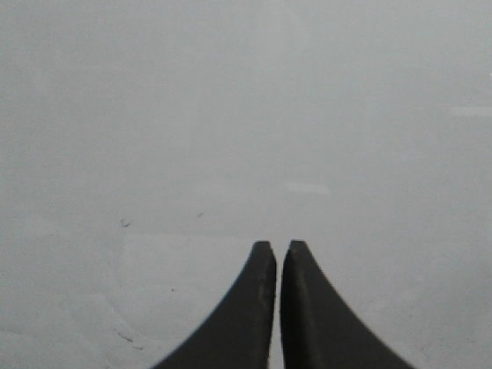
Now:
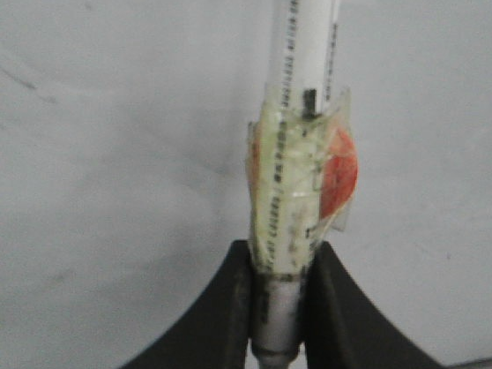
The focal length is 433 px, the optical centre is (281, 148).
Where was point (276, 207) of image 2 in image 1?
out of view
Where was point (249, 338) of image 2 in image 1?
on the gripper
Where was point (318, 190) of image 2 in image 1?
out of view
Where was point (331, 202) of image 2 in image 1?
out of view
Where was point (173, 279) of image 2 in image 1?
out of view
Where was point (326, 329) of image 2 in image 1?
on the gripper
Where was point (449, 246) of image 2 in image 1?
out of view
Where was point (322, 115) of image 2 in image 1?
out of view
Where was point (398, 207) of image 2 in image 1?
out of view
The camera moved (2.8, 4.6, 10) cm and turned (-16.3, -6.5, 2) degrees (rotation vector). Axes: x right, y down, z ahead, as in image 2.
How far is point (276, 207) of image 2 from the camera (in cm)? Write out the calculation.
Match in image 1: out of view, so can't triangulate
Depth ≈ 8.9 cm
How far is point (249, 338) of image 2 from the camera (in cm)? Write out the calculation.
Match in image 1: it moves with the camera, so can't triangulate
Depth ≈ 9.7 cm
